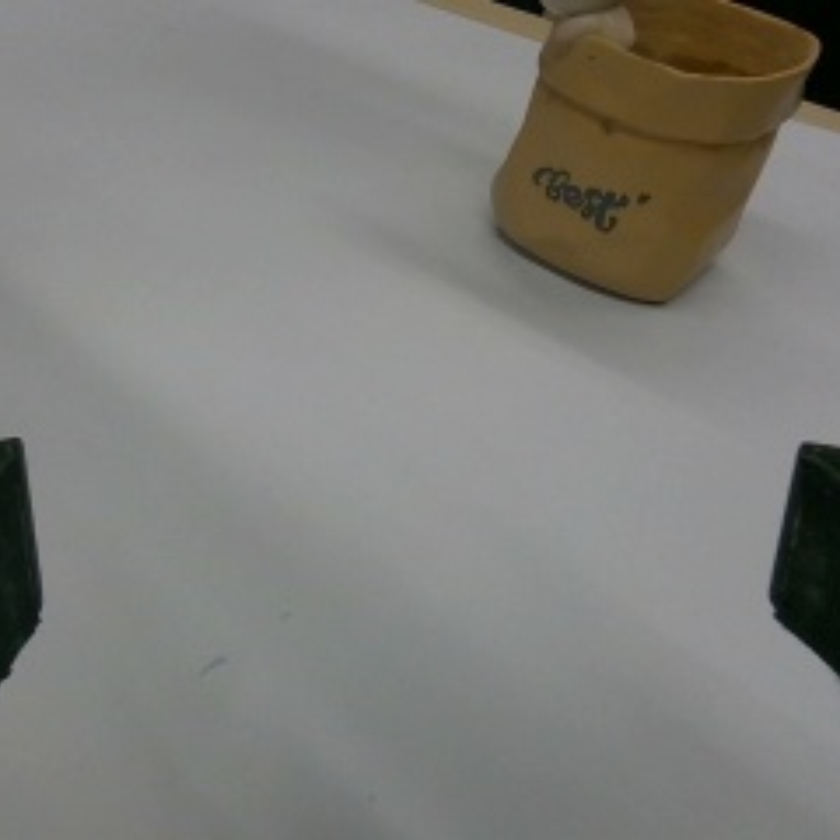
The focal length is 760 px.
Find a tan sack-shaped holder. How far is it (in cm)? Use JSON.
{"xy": [631, 169], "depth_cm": 22.7}
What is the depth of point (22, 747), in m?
0.146
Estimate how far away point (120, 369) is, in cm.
22.4
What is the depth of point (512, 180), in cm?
26.2
